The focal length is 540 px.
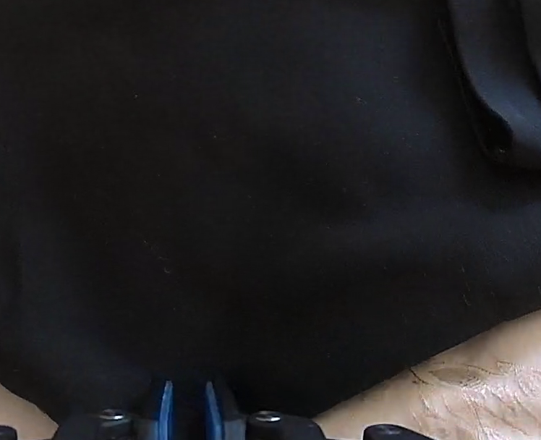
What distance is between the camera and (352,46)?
0.148 m

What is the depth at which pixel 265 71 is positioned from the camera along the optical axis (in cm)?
14.7

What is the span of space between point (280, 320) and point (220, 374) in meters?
0.020

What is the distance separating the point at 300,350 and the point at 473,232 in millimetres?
54

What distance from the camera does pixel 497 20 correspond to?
0.483 feet

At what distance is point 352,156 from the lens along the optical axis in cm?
14.0

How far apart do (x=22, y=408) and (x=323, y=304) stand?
8.9cm

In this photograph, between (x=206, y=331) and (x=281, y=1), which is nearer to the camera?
(x=206, y=331)

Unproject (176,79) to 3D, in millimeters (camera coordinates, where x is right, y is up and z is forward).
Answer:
(-26, 40, 148)

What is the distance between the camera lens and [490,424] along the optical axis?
13.9 cm

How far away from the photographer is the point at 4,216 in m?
0.144

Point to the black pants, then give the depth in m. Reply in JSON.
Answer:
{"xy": [140, 148], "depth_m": 0.145}

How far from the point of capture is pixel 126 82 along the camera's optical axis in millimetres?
151

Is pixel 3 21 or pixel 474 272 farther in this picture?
pixel 3 21

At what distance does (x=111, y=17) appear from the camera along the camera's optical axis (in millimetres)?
158

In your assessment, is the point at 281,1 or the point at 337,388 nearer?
the point at 337,388

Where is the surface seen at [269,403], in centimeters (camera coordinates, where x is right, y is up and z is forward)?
(0.0, -4.6, 12.9)
